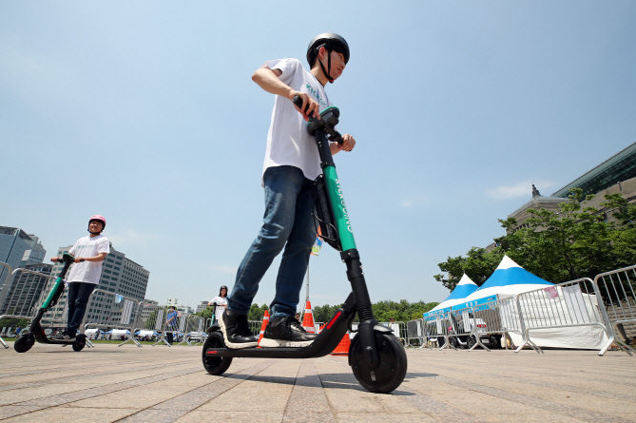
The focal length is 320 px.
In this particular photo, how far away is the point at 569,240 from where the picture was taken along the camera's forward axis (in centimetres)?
2021

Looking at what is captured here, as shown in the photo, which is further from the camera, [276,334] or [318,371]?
[318,371]

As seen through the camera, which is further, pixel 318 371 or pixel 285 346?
pixel 318 371

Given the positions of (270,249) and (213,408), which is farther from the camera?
(270,249)

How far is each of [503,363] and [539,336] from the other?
32.9ft

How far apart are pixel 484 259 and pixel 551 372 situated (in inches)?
1130

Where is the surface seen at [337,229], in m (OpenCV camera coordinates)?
(0.11, 0.10, 1.86)

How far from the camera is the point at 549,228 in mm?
20817

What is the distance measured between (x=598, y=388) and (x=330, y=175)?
5.90 ft

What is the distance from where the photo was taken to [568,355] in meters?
5.79

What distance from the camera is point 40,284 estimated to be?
290 inches

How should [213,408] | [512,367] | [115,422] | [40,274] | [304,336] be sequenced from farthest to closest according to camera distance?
[40,274]
[512,367]
[304,336]
[213,408]
[115,422]

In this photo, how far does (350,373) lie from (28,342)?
16.5 ft

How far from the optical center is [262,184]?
239cm

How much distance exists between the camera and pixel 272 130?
241 centimetres

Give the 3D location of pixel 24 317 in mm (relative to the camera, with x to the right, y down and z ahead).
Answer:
(-6104, 2185, 6625)

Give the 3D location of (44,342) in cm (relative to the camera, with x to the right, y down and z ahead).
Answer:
(-442, 211, 515)

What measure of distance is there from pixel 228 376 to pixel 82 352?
177 inches

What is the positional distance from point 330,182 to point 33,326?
18.4 ft

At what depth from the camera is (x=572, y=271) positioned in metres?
20.2

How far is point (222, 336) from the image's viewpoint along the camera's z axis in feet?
7.03

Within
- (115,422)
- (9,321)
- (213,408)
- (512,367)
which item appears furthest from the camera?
(9,321)

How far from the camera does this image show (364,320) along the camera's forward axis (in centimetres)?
159
